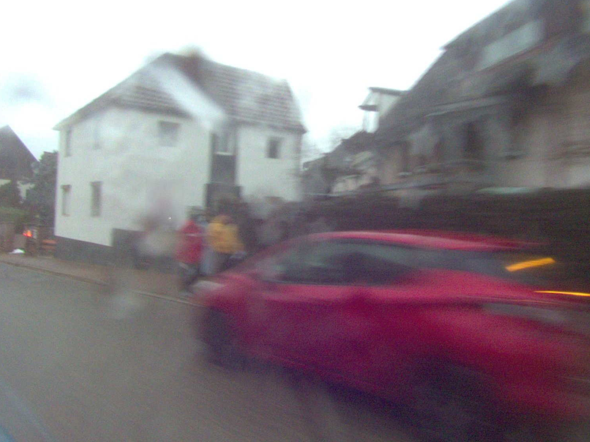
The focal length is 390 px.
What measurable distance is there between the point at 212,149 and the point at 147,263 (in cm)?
494

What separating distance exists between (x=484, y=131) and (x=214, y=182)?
9477 millimetres

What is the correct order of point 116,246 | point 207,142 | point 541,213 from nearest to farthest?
point 541,213
point 116,246
point 207,142

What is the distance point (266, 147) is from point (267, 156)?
37cm

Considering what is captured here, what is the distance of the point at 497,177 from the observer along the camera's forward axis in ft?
30.7

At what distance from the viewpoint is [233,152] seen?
15.6 meters

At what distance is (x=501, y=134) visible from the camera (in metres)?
8.11

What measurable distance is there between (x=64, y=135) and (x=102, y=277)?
8991mm

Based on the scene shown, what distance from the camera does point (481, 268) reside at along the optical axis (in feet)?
8.74

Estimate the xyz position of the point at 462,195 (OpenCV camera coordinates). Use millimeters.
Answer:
(2513, -376, 5898)

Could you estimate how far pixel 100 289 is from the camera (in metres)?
10.2

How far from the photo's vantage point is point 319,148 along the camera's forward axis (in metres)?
9.39

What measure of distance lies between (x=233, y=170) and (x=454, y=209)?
10.9 meters

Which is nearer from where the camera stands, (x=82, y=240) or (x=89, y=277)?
(x=89, y=277)

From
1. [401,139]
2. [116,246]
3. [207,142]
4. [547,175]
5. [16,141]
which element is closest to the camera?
[547,175]

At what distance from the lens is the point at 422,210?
6.20m

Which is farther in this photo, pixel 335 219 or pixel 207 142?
pixel 207 142

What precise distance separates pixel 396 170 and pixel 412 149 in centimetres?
112

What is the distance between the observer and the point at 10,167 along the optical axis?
3944cm

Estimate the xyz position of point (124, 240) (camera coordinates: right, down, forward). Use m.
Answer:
(-5.90, 0.67, 13.58)

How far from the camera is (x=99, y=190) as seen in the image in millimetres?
14370

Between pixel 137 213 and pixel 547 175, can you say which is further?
pixel 137 213

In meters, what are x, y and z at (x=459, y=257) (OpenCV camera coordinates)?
(1.18, 0.25, 2.83)
